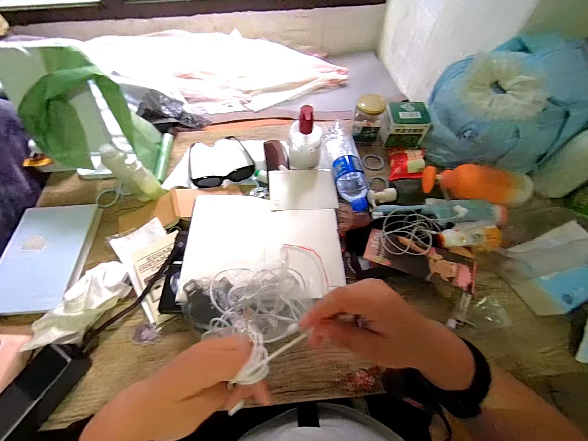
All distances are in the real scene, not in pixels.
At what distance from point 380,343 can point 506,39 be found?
0.71m

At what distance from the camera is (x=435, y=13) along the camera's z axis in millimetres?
754

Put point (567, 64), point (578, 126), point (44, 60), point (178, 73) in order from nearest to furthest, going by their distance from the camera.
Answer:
point (44, 60), point (578, 126), point (567, 64), point (178, 73)

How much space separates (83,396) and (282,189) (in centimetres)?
47.0

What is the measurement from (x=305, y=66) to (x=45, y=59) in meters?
0.83

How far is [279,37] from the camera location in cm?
109.2

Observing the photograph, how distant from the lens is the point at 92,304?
391 mm

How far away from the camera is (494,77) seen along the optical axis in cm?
46.5

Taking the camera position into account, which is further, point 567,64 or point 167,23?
point 167,23

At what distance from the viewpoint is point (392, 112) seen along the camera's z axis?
567 mm

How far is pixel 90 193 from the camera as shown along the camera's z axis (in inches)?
22.94

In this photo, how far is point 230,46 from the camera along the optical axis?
100.9 centimetres

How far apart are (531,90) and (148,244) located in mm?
761

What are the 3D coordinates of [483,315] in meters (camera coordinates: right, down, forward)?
(0.323, 0.163, 0.426)

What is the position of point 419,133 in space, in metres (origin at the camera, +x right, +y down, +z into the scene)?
(0.290, -0.202, 0.576)

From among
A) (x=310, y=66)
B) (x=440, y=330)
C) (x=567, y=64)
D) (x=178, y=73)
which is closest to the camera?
(x=440, y=330)

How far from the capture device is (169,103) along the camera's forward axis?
839 mm

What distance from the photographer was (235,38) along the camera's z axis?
102.5cm

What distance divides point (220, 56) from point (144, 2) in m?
0.37

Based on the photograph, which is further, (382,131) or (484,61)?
(382,131)

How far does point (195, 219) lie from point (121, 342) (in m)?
0.23

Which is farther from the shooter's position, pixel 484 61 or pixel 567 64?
pixel 567 64

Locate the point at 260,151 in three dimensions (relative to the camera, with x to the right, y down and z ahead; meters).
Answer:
(-0.077, -0.160, 0.579)
